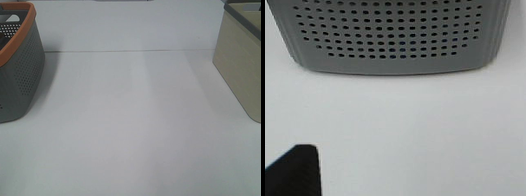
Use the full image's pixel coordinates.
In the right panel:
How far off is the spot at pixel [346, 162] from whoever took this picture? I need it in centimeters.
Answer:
40.2 cm.
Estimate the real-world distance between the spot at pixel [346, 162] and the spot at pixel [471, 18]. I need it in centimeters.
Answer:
17.4 cm.
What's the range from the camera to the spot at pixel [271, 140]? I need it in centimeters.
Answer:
42.1 cm.
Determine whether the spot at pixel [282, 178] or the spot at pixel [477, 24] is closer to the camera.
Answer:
The spot at pixel [282, 178].
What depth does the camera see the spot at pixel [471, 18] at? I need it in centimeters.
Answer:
38.5 cm.
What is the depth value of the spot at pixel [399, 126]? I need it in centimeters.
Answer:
42.2 cm.
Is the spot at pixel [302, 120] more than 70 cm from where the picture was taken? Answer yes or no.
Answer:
No.
